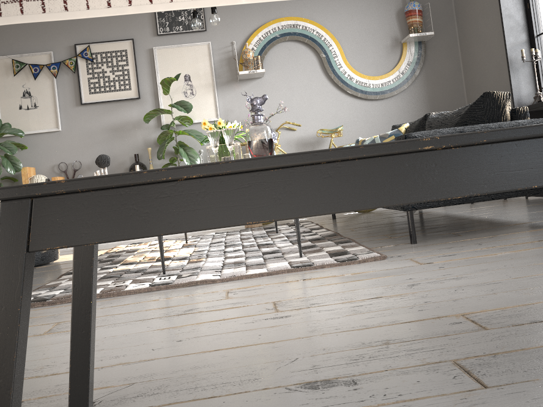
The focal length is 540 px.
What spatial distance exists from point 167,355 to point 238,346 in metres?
0.19

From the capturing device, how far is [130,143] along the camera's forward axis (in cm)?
536

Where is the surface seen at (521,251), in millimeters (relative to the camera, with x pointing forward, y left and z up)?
(2315, -1062, -203)

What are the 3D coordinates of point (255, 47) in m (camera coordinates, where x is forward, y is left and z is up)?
(5.39, 0.16, 1.58)

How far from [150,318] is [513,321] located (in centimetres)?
117

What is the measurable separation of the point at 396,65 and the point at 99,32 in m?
3.04

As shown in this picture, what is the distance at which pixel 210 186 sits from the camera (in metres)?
0.74

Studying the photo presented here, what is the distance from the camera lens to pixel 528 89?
464 centimetres

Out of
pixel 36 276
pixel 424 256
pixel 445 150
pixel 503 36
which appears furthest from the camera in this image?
pixel 503 36

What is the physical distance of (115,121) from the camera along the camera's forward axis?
5.34 meters

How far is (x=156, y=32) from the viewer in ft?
17.5

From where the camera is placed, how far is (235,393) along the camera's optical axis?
114cm

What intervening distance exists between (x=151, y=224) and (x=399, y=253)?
6.71 feet

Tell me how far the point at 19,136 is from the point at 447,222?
12.6 ft

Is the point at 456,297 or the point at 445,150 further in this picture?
the point at 456,297

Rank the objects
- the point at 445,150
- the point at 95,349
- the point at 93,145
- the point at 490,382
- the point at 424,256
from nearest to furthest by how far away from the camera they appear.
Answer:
1. the point at 445,150
2. the point at 490,382
3. the point at 95,349
4. the point at 424,256
5. the point at 93,145

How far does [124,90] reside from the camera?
5.32 meters

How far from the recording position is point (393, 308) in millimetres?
1651

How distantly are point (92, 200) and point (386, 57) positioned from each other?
5.23m

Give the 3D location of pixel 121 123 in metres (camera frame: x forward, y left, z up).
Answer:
(5.35, 1.49, 0.79)

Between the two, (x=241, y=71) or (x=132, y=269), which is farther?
(x=241, y=71)

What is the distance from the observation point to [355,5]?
5.49 m

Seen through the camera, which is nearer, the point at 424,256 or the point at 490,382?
the point at 490,382
